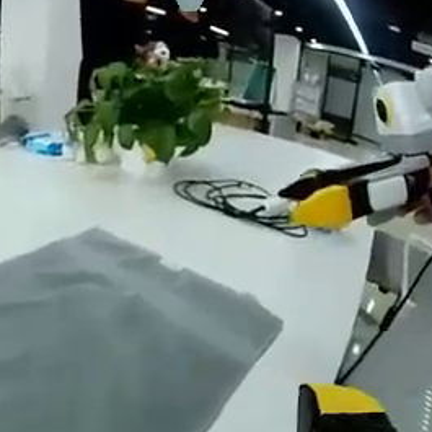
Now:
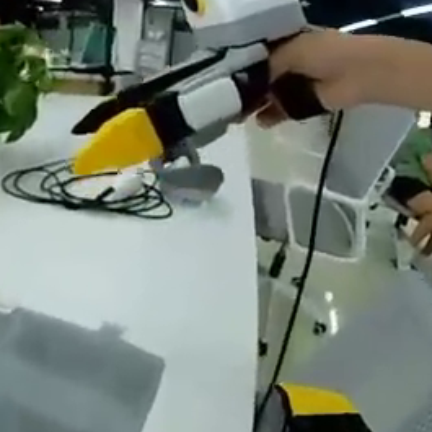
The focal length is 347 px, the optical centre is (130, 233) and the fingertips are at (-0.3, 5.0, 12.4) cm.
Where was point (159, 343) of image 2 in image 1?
[282, 312]
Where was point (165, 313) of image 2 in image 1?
[291, 296]
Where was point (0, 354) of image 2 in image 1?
[169, 293]
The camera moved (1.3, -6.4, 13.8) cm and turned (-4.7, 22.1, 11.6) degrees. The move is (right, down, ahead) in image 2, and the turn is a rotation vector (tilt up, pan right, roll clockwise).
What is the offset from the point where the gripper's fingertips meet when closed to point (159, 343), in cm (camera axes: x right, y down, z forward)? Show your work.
In image 1: (282, 312)
Lens distortion: large, but it has little effect on this depth
Without the rotation = (282, 312) rotated by (4.7, -22.1, -11.6) degrees = (148, 261)
Parallax in y = 261 - 343 = -82 px
Pixels from centre = 261 - 233 = 28 px
Depth = (focal length * move down - pixels from centre * move ahead) / parallax = (347 * (-6.4) - 28 * 13.8) / (-82) = (-2220.8 - 386.4) / (-82) = -2607.2 / (-82) = 31.8 cm
Right of the camera: about 2.7 cm
Down from the camera: about 10.6 cm
Offset = (right, down, depth) - fingertips = (2.7, 10.6, 31.8) - (-0.3, 5.0, 12.4) = (3.0, 5.6, 19.4) cm
Between the fingers? no
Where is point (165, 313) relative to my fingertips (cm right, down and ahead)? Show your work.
In image 1: (291, 296)
Lens distortion: large, but it has little effect on this depth
Without the rotation = (291, 296) rotated by (4.7, -22.1, -11.6) degrees = (152, 245)
Parallax in y = 245 - 313 = -68 px
Pixels from centre = 245 - 233 = 12 px
Depth = (focal length * move down - pixels from centre * move ahead) / parallax = (347 * (-6.4) - 12 * 13.8) / (-68) = (-2220.8 - 165.6) / (-68) = -2386.4 / (-68) = 35.1 cm
Right of the camera: about 3.6 cm
Down from the camera: about 8.4 cm
Offset = (right, down, depth) - fingertips = (3.6, 8.4, 35.1) - (-0.3, 5.0, 12.4) = (3.9, 3.4, 22.7) cm
Between the fingers? no
